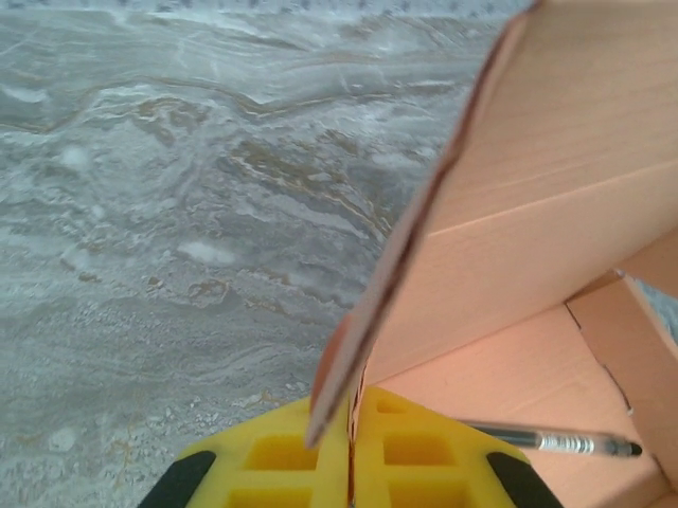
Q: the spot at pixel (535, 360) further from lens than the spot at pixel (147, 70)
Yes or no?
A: No.
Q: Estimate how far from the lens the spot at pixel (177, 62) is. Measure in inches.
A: 13.0 inches.
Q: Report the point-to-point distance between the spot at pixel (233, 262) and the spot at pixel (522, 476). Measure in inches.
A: 8.4 inches.
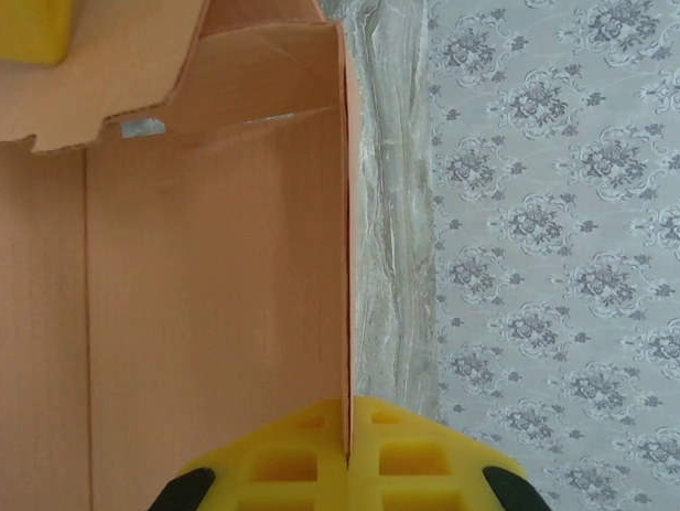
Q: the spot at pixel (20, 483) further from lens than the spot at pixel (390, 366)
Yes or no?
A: No.
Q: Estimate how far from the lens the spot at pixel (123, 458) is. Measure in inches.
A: 5.4 inches.
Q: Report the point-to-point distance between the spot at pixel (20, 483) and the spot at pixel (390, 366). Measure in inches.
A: 11.5 inches.
